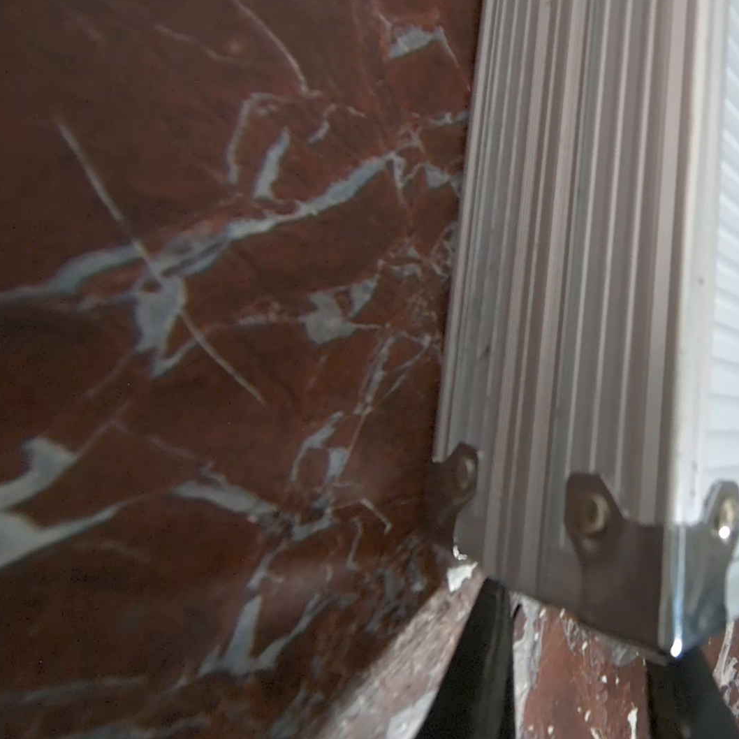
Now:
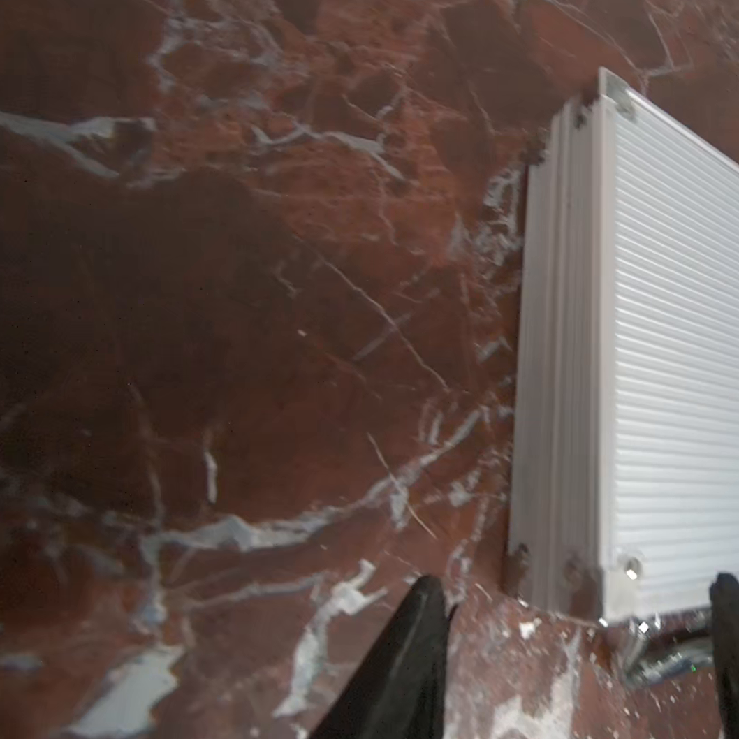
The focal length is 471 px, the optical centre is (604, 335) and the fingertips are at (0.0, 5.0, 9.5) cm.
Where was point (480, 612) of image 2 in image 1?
[364, 552]
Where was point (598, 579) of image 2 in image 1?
[667, 552]
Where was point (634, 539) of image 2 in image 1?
[726, 465]
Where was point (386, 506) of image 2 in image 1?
[130, 322]
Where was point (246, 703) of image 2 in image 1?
out of view
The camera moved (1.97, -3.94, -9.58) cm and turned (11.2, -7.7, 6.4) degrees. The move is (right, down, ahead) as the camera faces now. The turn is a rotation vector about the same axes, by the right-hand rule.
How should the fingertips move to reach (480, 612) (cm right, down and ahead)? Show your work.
In image 1: (364, 552)
Lens distortion: small, but non-square pixels can throw off triangulation
Estimated depth ~ 18.3 cm
Right of the camera ~ -4.9 cm
Down from the camera ~ 10.1 cm
From the fingertips = (right, down, depth) - fingertips = (-4.9, 10.1, 18.3) - (0.0, 5.0, 9.5) = (-4.9, 5.1, 8.8) cm
Between the fingers? no
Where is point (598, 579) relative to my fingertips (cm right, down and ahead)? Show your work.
In image 1: (667, 552)
Lens distortion: small
With the camera's turn undone = (667, 552) rotated by (-11.2, 7.7, -6.4) degrees = (779, 672)
Shift in x = 779 - 598 = 181 px
Pixels from centre = 779 - 604 = 175 px
Depth = (focal length * move right - pixels from centre * move ahead) / shift = (471 * 1.97 - 175 * (-9.58)) / 181 = (927.87 - (-1676.5)) / 181 = 2604.37 / 181 = 14.4 cm
Right of the camera ~ -0.2 cm
Down from the camera ~ 7.0 cm
From the fingertips = (right, down, depth) - fingertips = (-0.2, 7.0, 14.4) - (0.0, 5.0, 9.5) = (-0.2, 2.0, 4.9) cm
Between the fingers? no
